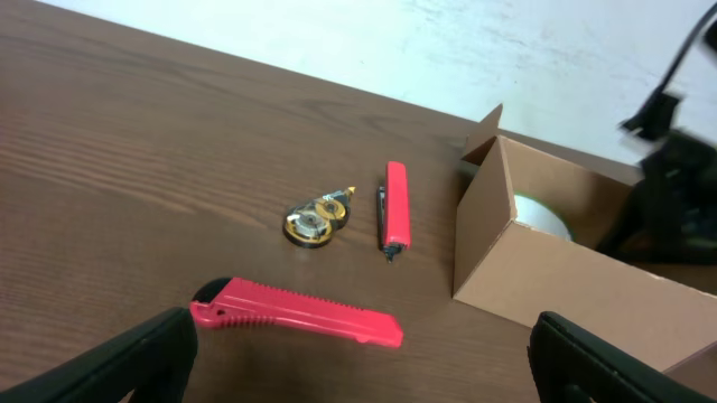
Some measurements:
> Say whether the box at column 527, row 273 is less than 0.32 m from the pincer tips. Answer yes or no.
Yes
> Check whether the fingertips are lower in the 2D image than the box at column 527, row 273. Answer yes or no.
Yes
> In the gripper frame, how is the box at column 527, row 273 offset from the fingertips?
Right: 0.126 m, down: 0.097 m, forward: 0.152 m
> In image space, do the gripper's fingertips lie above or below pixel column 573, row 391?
Above
